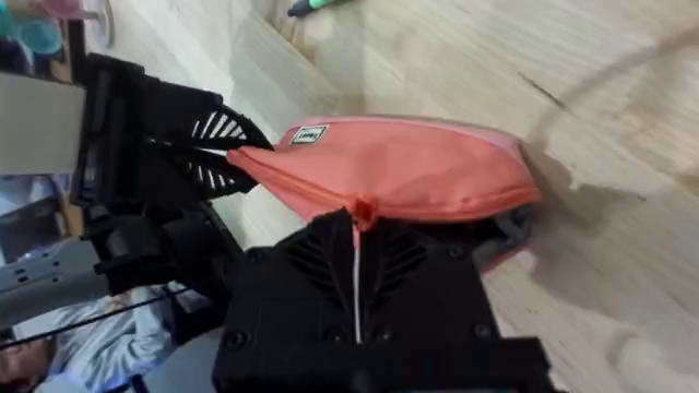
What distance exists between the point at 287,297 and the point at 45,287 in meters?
0.41

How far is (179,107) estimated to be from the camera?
27.9 cm

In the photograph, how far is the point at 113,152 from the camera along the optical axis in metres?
0.26

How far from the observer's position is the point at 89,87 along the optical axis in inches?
10.01

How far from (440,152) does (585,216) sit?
8.7 cm

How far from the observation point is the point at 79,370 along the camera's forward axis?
1.39 metres

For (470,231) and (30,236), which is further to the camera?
(30,236)

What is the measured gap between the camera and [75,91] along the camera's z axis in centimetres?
24.8

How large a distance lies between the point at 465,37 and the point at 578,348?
0.660ft

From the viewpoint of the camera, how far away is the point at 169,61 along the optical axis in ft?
1.79

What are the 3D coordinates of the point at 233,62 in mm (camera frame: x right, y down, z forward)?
(-132, -139, 435)

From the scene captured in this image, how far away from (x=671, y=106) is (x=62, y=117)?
32.9 centimetres

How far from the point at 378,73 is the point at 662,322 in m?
0.23

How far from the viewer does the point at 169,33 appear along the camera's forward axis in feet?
1.72

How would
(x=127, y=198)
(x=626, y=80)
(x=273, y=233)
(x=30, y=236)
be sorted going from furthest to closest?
(x=30, y=236) → (x=273, y=233) → (x=127, y=198) → (x=626, y=80)

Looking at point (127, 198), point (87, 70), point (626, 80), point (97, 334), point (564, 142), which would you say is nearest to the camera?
point (626, 80)

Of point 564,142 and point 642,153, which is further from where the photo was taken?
point 564,142

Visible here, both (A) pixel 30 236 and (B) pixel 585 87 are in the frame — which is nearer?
(B) pixel 585 87

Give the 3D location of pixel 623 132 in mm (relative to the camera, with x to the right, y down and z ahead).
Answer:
(134, -29, 199)

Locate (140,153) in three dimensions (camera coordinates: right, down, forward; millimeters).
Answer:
(-148, -26, 276)

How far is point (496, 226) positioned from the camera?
8.39 inches

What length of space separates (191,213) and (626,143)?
518 mm

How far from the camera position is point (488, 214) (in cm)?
19.8
